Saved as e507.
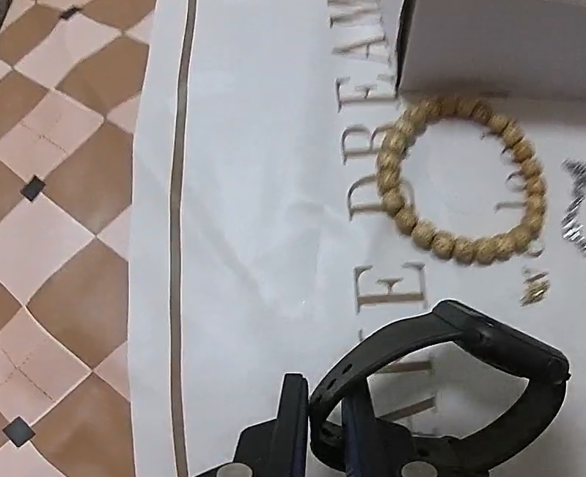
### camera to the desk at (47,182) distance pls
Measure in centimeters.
22.6 centimeters from the camera.

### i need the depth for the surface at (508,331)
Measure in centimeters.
I'd say 12.3 centimeters.

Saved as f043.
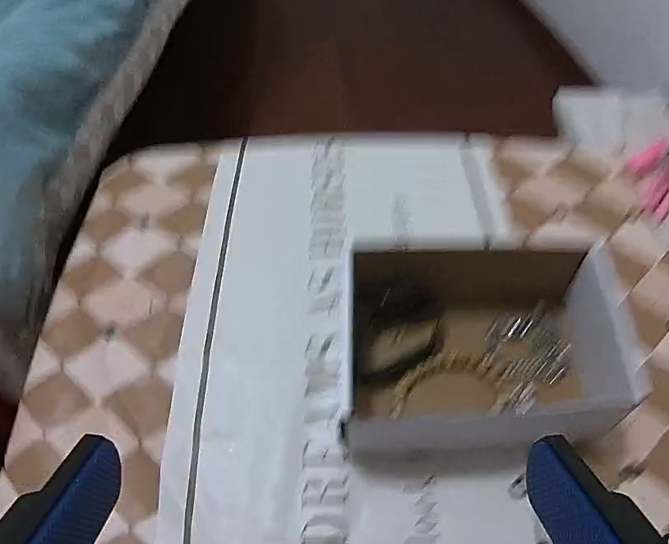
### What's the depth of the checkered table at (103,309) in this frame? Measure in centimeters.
Its depth is about 38.5 centimeters.

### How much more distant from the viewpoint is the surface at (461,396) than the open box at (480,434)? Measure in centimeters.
It's 5.7 centimeters farther away.

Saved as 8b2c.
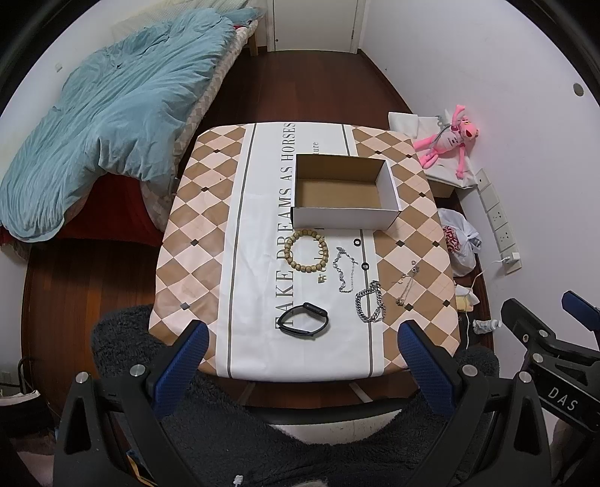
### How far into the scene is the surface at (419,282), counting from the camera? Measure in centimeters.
The surface at (419,282) sits about 37.8 centimeters away.

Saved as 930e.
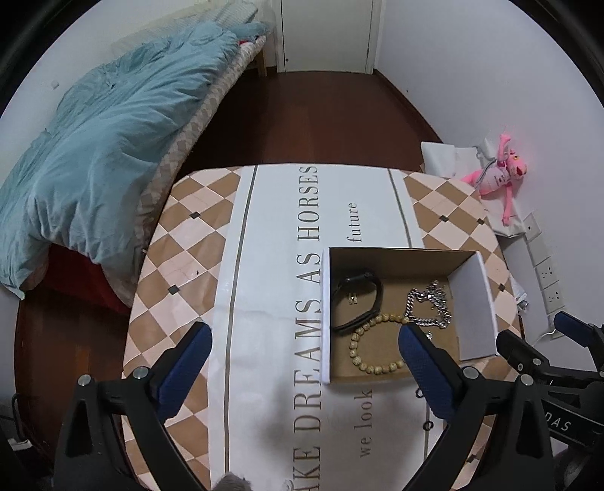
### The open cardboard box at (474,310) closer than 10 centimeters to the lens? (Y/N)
N

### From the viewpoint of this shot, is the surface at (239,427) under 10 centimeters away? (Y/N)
N

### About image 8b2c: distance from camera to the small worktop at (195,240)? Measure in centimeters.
The camera is 39.5 centimeters from the small worktop at (195,240).

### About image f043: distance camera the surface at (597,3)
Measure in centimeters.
Maybe 114.1 centimeters.

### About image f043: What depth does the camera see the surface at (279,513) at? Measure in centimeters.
It's about 28.8 centimeters away.

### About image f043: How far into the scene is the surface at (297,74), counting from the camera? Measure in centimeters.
141.9 centimeters.

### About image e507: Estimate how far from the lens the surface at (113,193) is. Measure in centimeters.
Close to 21.8 centimeters.

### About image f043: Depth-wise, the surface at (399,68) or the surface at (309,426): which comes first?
The surface at (309,426) is closer.

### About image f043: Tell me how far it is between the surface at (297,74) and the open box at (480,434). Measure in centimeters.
My estimate is 134.6 centimeters.

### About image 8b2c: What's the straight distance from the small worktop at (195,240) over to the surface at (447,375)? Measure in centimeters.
Approximately 42.1 centimeters.

